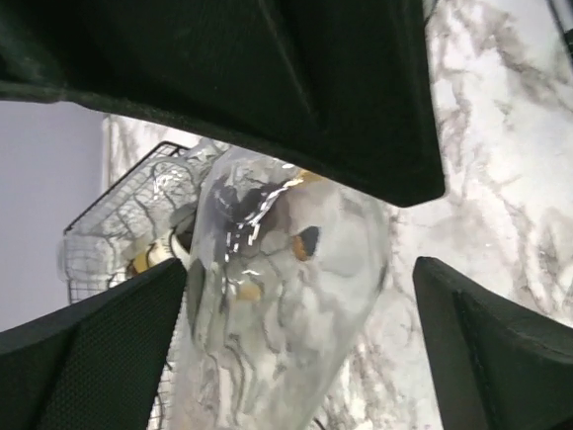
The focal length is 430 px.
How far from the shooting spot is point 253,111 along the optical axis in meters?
0.08

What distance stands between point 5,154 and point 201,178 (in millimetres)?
447

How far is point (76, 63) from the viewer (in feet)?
0.23

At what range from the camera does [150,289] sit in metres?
0.12

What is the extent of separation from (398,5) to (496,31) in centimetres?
39.3

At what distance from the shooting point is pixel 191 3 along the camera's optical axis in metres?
0.07

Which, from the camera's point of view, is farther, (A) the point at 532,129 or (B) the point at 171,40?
(A) the point at 532,129

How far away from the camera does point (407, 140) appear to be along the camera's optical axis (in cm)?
8.9

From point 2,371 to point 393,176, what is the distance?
7.9 centimetres

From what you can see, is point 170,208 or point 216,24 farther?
point 170,208

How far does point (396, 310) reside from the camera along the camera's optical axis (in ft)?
1.32

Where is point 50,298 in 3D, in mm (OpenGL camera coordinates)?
(-365, -129, -692)

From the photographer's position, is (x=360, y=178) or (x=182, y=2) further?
(x=360, y=178)

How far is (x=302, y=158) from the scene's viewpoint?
9.2cm

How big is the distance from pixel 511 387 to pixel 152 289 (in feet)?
0.30

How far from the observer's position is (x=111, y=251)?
0.55m

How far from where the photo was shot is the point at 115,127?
82.4cm

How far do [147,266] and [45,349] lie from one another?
1.558 ft

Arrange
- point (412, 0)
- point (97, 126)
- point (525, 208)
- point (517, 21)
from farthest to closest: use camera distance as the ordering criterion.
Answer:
point (97, 126)
point (517, 21)
point (525, 208)
point (412, 0)

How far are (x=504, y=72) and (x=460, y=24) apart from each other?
0.247 feet

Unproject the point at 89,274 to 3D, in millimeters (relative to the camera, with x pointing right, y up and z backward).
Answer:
(-231, -70, -521)

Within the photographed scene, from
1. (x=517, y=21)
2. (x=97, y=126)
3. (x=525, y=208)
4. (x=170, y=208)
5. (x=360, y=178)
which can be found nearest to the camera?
(x=360, y=178)

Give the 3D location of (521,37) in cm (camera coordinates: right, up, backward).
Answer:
(21.6, 16.4, -37.5)
